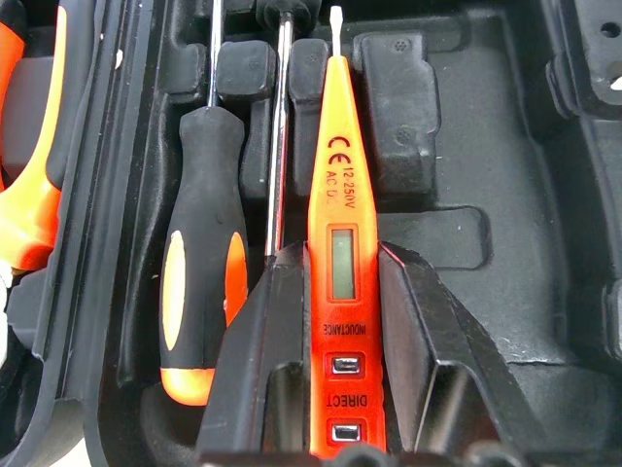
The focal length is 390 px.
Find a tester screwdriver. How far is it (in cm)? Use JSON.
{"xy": [340, 253], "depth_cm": 9.2}
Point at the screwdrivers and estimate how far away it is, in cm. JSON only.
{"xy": [201, 263], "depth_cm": 10.1}
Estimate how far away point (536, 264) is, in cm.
11.0
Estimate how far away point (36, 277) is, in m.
0.109
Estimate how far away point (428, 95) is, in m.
0.106
